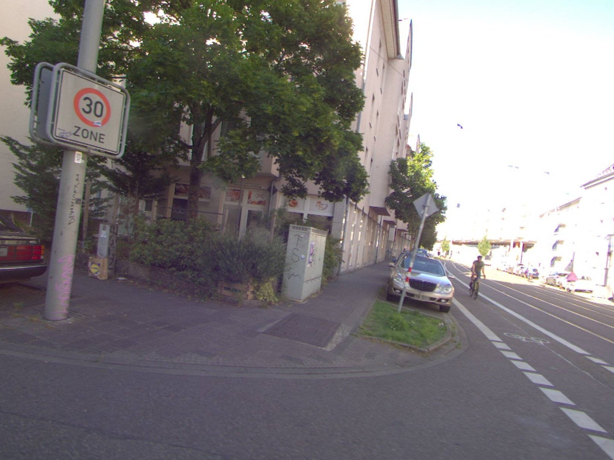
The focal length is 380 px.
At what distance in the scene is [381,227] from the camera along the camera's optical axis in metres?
33.7

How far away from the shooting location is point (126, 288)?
7.54 m

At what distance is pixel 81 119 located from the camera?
4944mm

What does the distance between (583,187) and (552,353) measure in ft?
144

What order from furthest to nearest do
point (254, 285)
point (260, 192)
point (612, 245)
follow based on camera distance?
point (612, 245)
point (260, 192)
point (254, 285)

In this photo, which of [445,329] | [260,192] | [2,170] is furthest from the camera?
[2,170]

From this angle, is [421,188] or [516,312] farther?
[421,188]

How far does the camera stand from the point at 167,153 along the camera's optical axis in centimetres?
1451

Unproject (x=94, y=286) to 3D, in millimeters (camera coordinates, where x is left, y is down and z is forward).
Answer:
(4145, 1065, 7357)

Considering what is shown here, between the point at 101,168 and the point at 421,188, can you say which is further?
the point at 421,188

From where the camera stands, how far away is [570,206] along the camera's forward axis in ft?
210

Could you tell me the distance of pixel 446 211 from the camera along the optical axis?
35292mm

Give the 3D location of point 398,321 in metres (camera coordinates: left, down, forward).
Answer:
(-1.76, 1.70, 7.29)

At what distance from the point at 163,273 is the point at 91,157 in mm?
3159

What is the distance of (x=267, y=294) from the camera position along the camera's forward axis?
7.65 m

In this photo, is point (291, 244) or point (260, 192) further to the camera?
point (260, 192)

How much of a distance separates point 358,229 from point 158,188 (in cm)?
1051

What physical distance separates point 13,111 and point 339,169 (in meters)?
18.5

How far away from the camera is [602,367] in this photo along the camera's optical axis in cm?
666

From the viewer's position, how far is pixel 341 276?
1669 cm

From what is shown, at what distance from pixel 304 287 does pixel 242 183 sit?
8.61 feet

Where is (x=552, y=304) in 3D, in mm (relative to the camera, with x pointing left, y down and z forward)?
(-11430, 3348, 17637)

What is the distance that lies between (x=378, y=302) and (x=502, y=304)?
7520 millimetres
